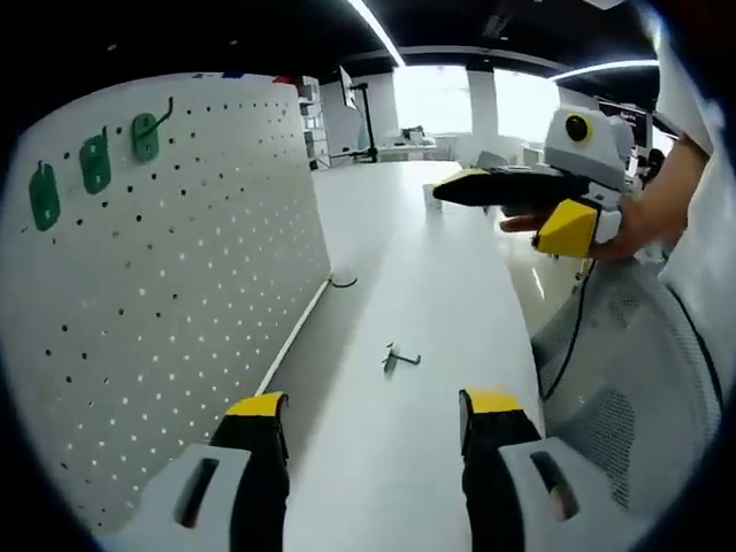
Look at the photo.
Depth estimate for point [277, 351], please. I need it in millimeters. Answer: 320 mm
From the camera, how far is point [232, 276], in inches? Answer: 9.2 in
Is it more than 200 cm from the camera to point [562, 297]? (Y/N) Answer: N
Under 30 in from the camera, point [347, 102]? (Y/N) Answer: N
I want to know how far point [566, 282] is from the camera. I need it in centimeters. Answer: 146.7 cm
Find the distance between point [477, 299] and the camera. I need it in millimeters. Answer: 381 mm
